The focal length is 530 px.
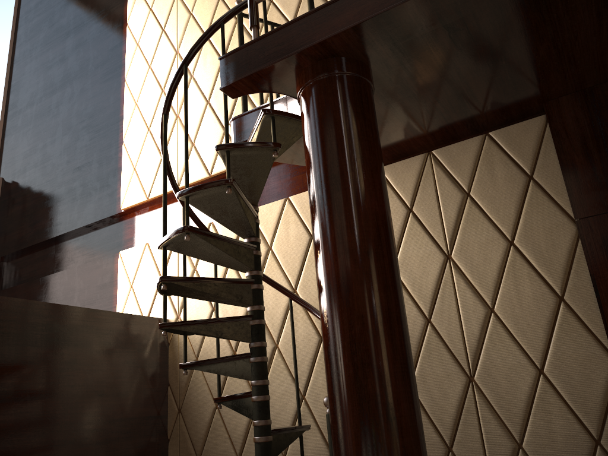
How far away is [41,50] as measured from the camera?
212 inches

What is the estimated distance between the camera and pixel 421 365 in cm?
255

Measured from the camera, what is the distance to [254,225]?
100 inches

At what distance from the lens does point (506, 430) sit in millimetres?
2291

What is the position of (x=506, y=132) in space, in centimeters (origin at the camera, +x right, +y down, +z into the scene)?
(101, -48, 261)

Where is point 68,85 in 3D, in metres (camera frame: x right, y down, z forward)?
(-2.21, -1.34, 4.95)

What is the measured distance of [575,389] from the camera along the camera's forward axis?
7.19 ft

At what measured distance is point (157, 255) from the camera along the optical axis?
370 centimetres

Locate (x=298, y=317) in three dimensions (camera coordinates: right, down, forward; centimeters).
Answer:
(-3, 51, 297)

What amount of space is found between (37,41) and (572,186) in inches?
211

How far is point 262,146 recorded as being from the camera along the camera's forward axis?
7.43ft

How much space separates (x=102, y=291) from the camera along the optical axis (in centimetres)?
396

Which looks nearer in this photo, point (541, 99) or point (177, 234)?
point (177, 234)

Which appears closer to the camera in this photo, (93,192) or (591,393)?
(591,393)

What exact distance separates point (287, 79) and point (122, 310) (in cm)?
232

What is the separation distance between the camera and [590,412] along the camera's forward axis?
2143 mm

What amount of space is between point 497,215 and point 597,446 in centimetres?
106

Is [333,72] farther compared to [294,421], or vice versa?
[294,421]

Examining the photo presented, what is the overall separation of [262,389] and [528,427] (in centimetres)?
115

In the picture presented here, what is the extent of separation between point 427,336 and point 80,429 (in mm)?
1863

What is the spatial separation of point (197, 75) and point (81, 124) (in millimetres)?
1388

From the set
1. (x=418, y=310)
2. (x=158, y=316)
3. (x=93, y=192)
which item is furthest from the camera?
(x=93, y=192)

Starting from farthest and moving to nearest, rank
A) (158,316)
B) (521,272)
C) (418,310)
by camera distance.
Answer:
(158,316) > (418,310) > (521,272)
